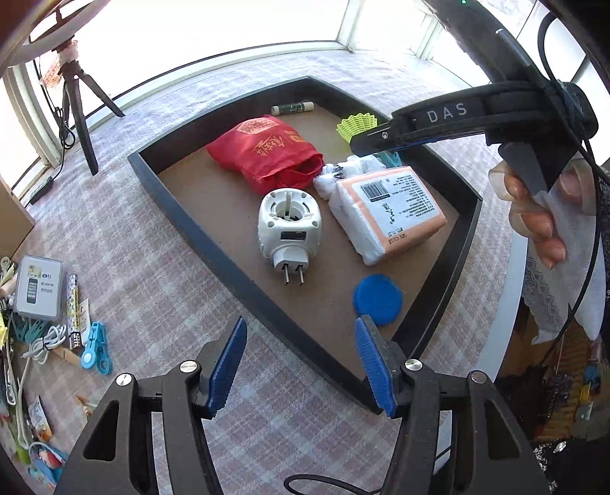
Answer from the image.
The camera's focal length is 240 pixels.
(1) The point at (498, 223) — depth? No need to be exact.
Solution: 32 cm, roughly.
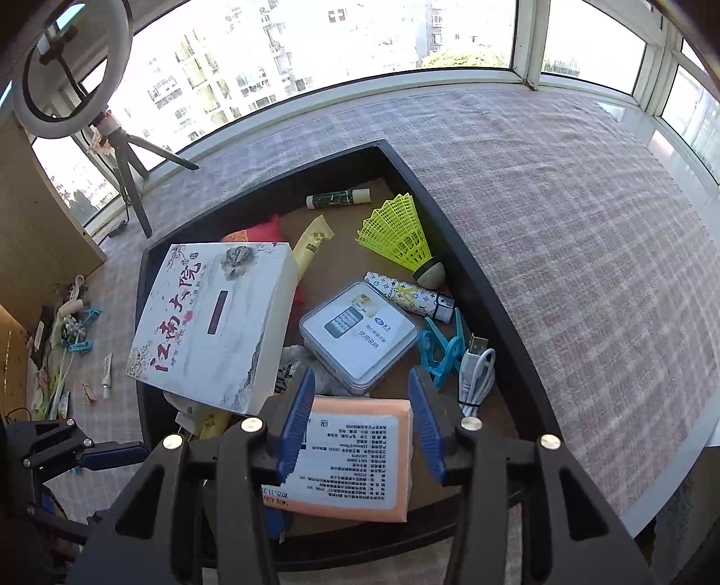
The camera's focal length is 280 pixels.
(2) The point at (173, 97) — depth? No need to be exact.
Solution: 30 cm, roughly.
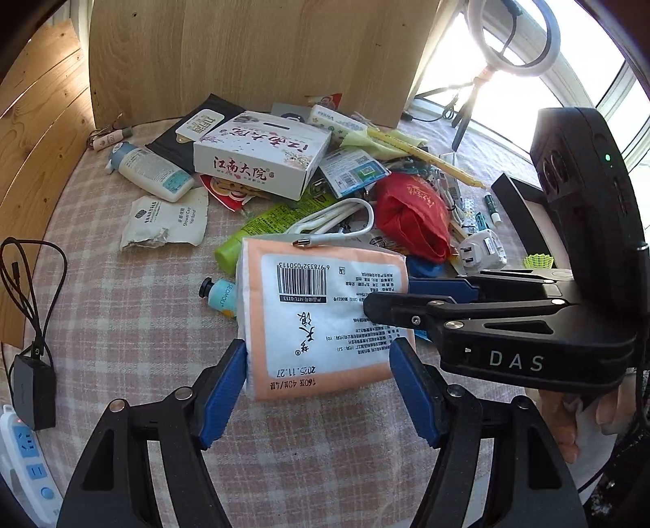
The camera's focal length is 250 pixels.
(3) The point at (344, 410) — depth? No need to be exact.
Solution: 18 cm, roughly.
